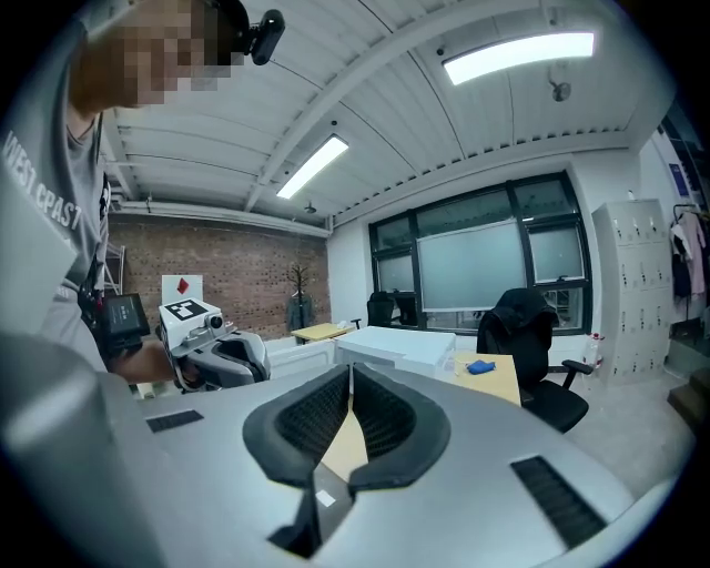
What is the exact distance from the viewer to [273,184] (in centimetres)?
227.8

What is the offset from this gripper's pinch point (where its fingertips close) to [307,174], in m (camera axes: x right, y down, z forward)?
(-0.493, -1.273, 1.586)

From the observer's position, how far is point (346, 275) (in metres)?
3.689

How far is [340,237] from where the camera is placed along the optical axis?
3807 mm

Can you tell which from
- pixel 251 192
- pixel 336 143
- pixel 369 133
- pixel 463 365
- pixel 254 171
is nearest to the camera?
pixel 463 365

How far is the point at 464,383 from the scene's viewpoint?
0.619m

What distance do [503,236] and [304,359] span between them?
2.956 metres

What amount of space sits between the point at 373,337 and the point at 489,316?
2.753 feet

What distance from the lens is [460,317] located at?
2.461 m

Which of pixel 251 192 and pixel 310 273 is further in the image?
pixel 310 273

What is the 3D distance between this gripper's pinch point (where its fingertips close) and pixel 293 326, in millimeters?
3364

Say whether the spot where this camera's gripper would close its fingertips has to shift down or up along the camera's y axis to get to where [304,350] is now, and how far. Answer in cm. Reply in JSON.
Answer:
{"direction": "down", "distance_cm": 21.9}

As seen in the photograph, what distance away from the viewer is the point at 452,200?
7.975ft

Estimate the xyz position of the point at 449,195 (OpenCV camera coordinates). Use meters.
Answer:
(1.620, -1.418, 2.362)

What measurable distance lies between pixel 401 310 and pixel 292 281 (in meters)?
2.298

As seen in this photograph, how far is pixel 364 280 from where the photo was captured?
11.036ft

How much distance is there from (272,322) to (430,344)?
3124mm

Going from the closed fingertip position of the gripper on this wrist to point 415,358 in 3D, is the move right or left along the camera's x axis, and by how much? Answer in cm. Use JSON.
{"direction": "right", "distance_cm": 19.0}

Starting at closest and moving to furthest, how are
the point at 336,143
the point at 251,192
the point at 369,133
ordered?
the point at 336,143 → the point at 369,133 → the point at 251,192

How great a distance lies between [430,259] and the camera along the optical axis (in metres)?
2.759

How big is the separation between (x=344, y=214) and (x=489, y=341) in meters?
3.415

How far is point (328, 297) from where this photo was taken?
4.040 metres

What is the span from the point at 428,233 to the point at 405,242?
490 mm

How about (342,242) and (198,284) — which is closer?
(198,284)

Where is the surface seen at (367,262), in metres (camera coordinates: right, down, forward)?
(0.331, -0.397, 3.427)

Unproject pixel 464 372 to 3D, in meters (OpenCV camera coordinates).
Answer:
(0.586, 0.472, 0.714)

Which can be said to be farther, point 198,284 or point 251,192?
point 251,192
